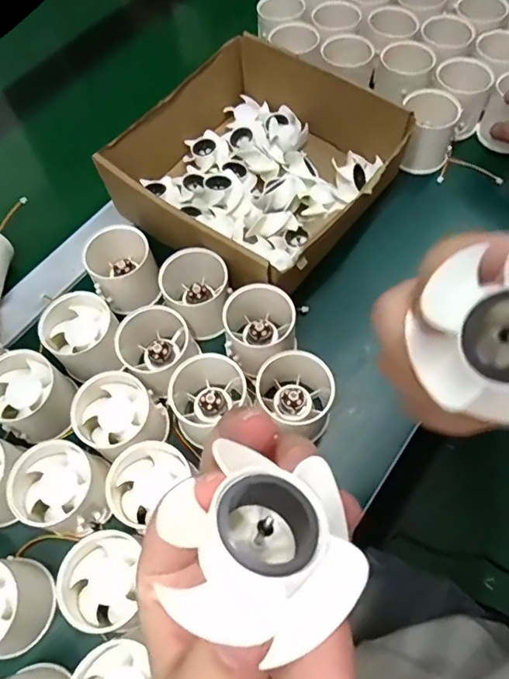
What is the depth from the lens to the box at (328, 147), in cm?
42.7
